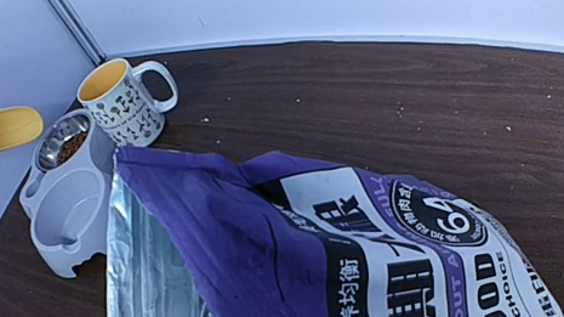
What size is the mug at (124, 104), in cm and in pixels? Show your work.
Real size ≈ 12.5 cm
Edge pixels: (100, 127), (166, 66)
Size in the image = √((166 − 100)² + (127 − 66)²) = 90 px
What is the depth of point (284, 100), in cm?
56.7
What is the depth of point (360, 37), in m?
0.604
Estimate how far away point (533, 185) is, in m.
0.385
